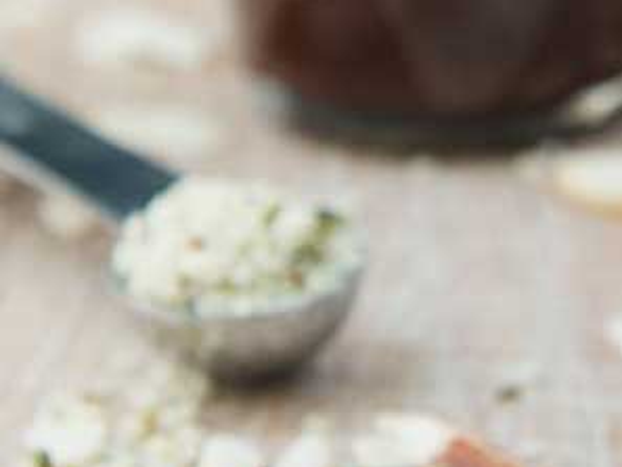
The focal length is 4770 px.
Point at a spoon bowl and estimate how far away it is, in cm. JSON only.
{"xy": [248, 329], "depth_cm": 53.3}
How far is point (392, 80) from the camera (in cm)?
59.7
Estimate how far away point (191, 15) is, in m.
0.64
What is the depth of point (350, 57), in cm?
59.8
